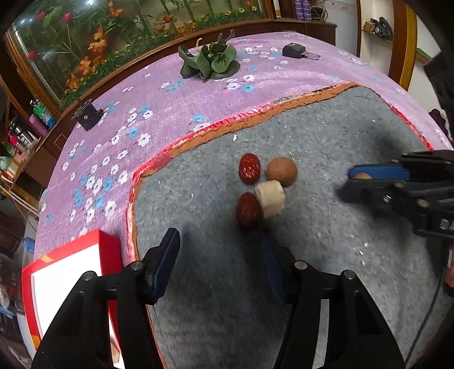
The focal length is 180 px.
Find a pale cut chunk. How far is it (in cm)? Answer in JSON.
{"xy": [269, 198], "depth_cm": 11.9}
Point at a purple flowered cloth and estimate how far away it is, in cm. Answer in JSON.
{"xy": [170, 94], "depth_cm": 29.4}
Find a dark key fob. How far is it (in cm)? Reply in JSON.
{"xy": [298, 51], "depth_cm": 26.6}
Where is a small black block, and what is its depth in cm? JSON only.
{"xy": [87, 114], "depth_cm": 31.9}
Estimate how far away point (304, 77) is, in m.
0.226
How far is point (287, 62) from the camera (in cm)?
27.3
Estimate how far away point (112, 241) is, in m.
0.141
